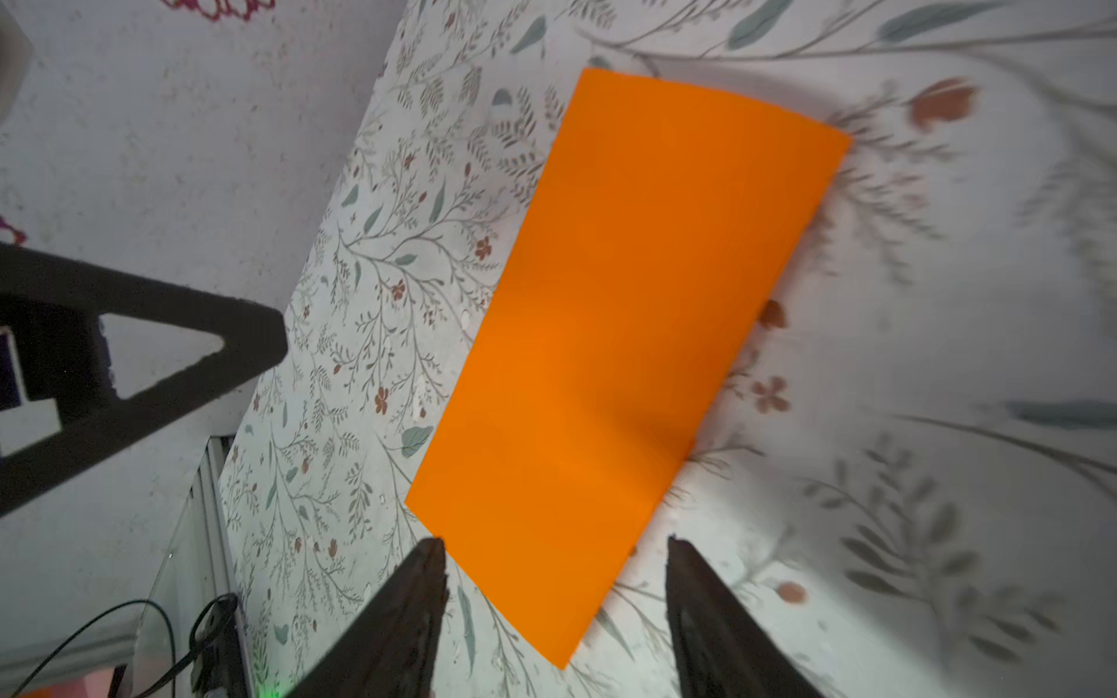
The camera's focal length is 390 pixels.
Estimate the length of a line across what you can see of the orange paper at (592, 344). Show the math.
True span ≈ 9.5 cm
Opposite edges: (495, 294), (709, 404)
Span in the image = sqrt((709 - 495)^2 + (404 - 294)^2) = 241 px
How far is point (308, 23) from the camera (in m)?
0.395
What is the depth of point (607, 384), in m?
0.146
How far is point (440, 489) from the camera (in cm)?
17.8
